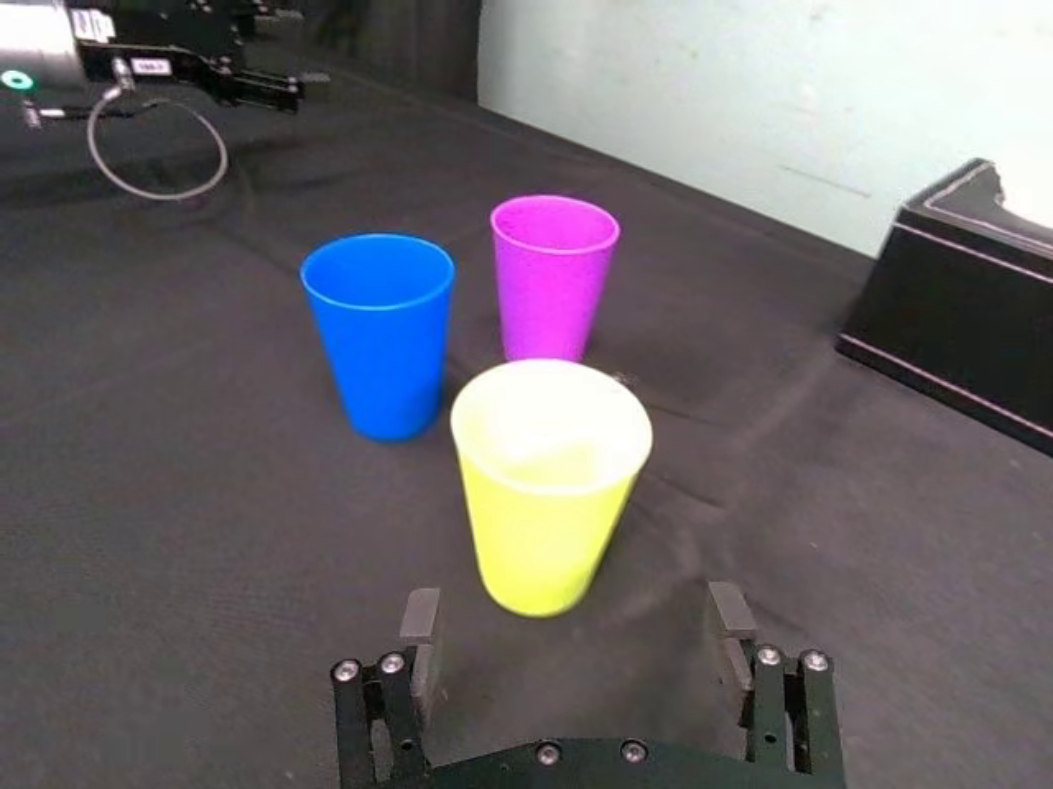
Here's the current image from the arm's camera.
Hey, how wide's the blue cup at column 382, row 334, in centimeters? Somewhere near 5.6 centimeters.
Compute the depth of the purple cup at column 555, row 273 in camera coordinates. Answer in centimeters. Approximately 30.5 centimeters.
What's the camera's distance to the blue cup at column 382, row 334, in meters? That's 0.260 meters.
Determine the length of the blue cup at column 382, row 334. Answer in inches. Roughly 3.7 inches at its longest.
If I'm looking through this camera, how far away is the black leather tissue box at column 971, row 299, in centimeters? It's 33.2 centimeters away.
